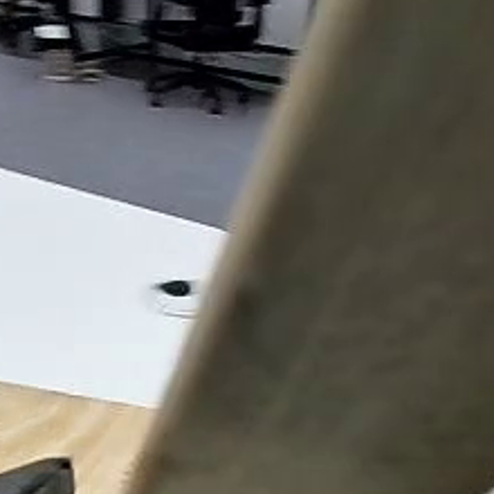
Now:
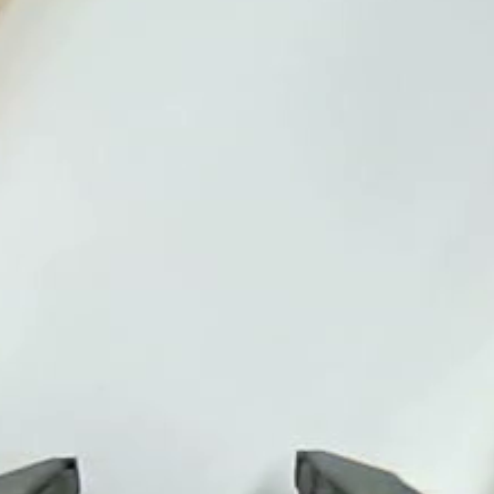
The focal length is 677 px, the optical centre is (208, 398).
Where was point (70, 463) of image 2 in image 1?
on the gripper
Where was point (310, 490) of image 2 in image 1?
on the gripper
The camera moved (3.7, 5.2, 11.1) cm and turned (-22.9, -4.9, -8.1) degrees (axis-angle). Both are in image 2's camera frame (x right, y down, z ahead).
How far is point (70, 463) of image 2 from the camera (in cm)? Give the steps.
Match in image 1: it moves with the camera, so can't triangulate
Depth: about 8.8 cm
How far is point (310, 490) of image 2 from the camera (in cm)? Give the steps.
Match in image 1: it moves with the camera, so can't triangulate
Depth: about 8.6 cm
